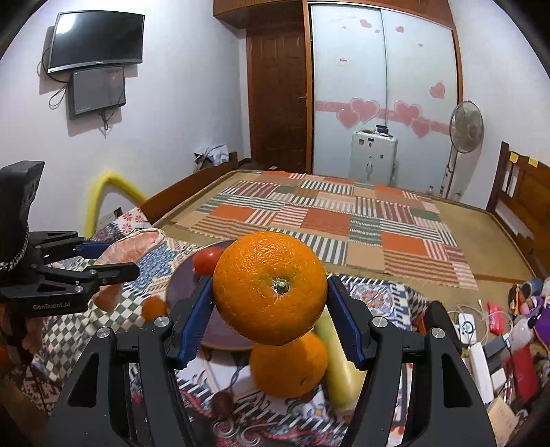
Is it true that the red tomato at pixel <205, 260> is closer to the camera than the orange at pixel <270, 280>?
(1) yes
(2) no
2
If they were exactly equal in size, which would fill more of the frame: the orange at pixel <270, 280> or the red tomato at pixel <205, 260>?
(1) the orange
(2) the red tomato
1
